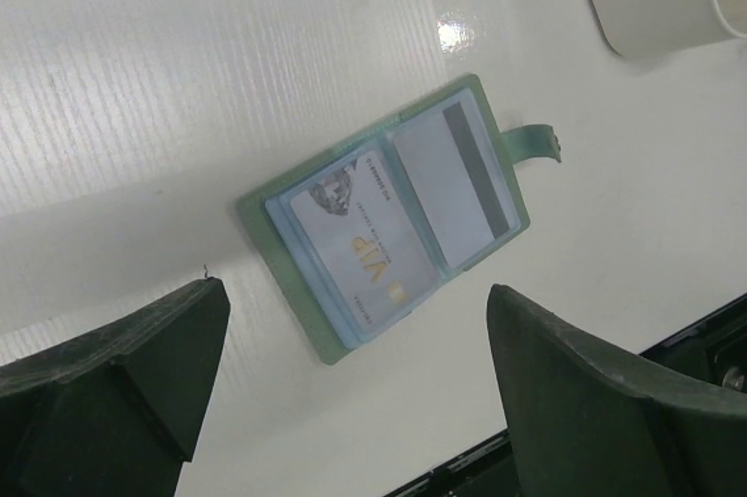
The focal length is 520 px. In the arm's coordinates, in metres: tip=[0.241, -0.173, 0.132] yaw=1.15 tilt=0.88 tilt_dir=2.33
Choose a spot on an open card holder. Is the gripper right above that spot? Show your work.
Open card holder: pixel (386, 209)
Where the gripper would land: (261, 245)
Offset right in the picture ≈ 0.067 m
Offset up in the picture ≈ 0.018 m
Picture right, in the arm's axes = (cos(yaw), sin(yaw)) = (cos(1.15), sin(1.15)) = (0.408, 0.913)
Picture up, in the arm's axes = (-sin(yaw), cos(yaw)) = (-0.913, 0.408)
Move = offset right × picture right + offset up × picture up = 0.067 × (0.408, 0.913) + 0.018 × (-0.913, 0.408) = (0.011, 0.069) m
Target = tip + move = (0.241, -0.173) + (0.011, 0.069) = (0.252, -0.104) m
Distance to move = √(0.011² + 0.069²) = 0.070 m
Lined up (within 0.02 m)? 0.070 ≥ 0.02, so no
